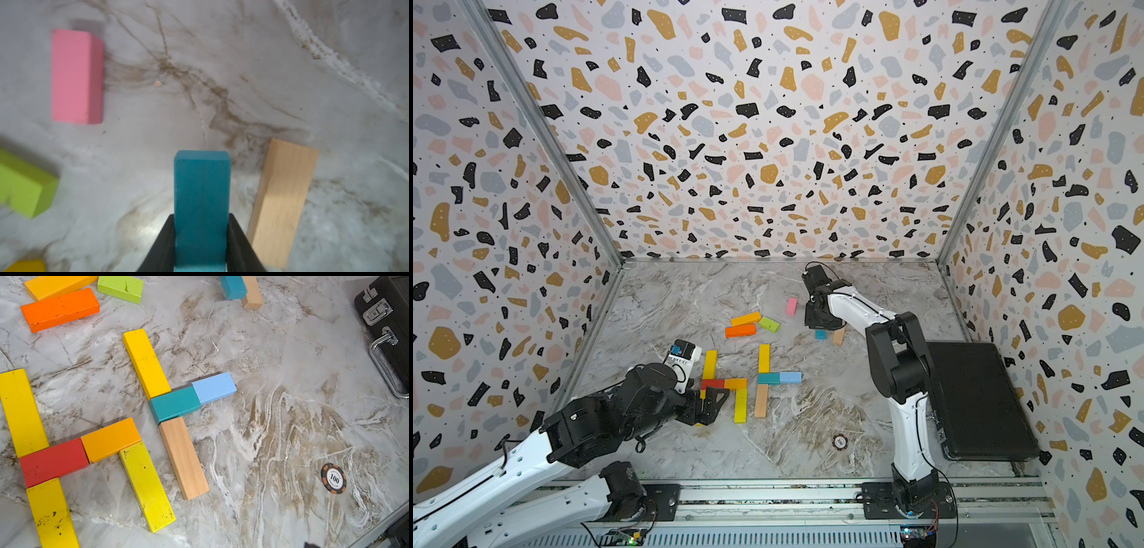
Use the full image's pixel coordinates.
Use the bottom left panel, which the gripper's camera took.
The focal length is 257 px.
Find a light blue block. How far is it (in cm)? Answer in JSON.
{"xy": [215, 387], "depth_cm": 34.2}
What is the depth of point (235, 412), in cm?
35.5
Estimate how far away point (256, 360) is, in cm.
39.5
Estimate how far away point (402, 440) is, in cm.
42.5
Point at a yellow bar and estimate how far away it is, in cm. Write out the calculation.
Location: (147, 362)
Edges: (132, 330), (159, 395)
Apparent size = √((159 − 132)² + (395 − 330)²) = 70 px
Actual size ≈ 9.0 cm
Distance from the camera = focal length × actual size ÷ apparent size = 257 × 9.0 ÷ 70 = 33.0 cm
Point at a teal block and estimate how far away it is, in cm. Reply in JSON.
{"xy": [175, 404], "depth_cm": 31.8}
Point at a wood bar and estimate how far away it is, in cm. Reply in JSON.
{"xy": [185, 457], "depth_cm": 30.0}
